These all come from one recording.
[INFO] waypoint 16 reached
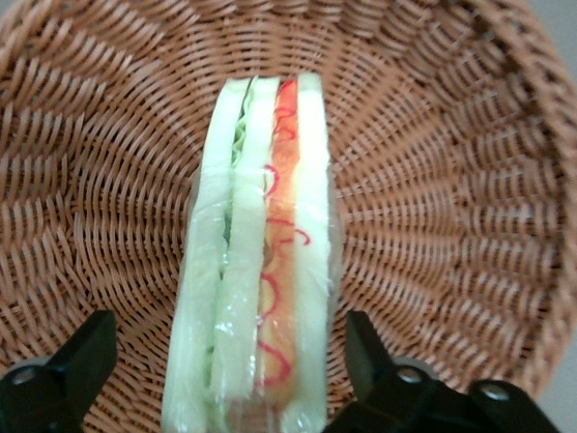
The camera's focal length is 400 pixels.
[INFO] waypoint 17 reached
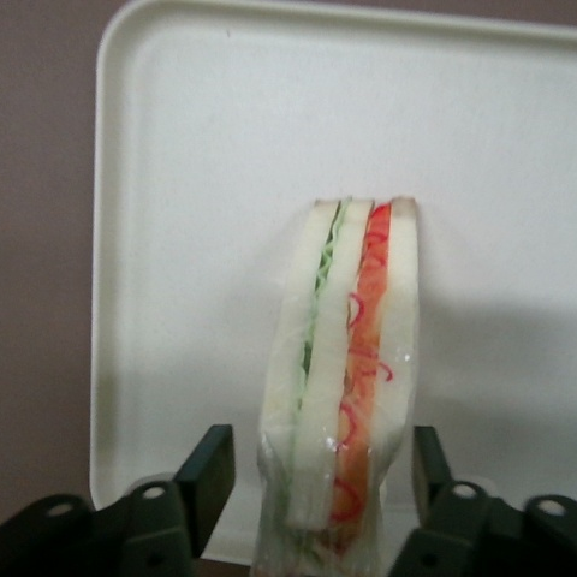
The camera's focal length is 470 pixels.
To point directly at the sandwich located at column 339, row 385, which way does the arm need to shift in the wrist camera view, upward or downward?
up
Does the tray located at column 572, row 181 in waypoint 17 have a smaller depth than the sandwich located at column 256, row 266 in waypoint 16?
No
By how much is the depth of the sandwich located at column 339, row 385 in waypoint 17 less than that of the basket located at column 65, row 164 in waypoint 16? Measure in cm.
6.6
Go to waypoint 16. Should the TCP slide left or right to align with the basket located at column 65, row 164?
left
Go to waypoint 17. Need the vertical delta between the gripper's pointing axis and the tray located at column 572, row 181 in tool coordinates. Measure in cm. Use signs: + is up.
9.5
